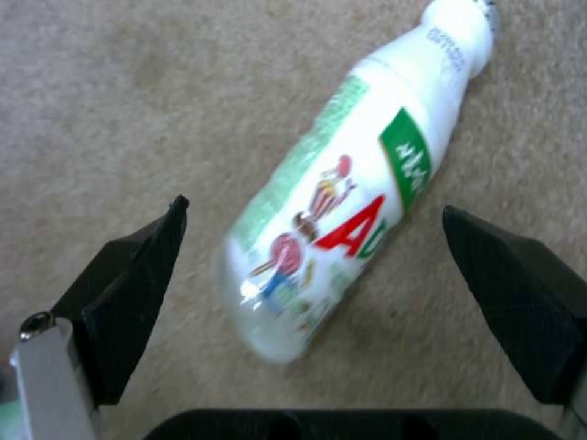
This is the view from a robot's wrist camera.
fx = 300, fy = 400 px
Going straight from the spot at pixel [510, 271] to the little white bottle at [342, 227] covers 52 millimeters.
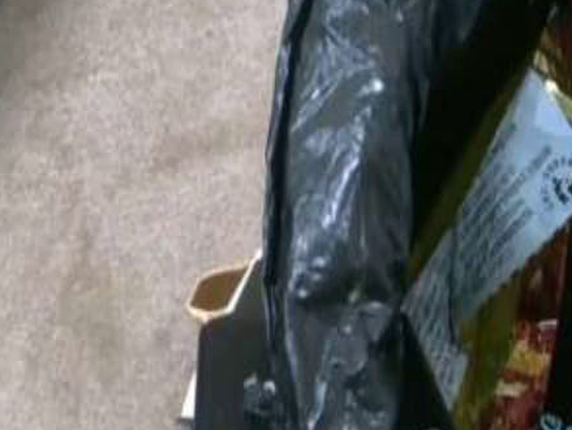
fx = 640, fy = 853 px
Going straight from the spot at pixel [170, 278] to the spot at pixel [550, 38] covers 364 millimeters.
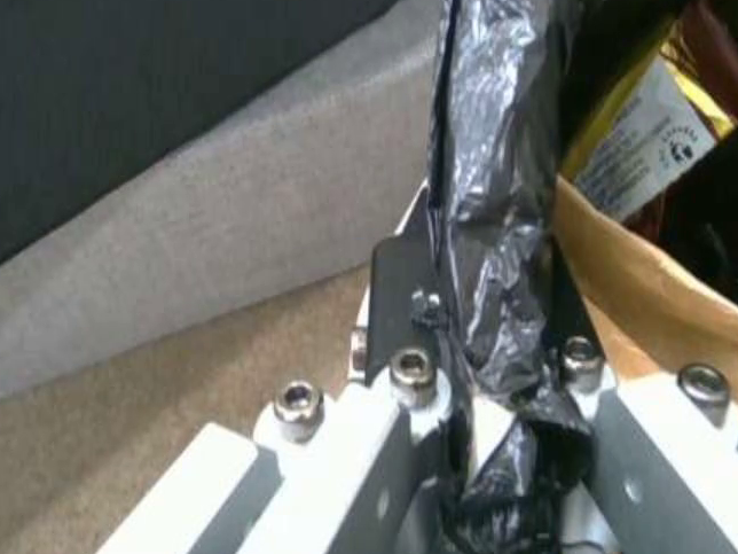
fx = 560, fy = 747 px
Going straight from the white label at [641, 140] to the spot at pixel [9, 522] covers 501 millimeters.
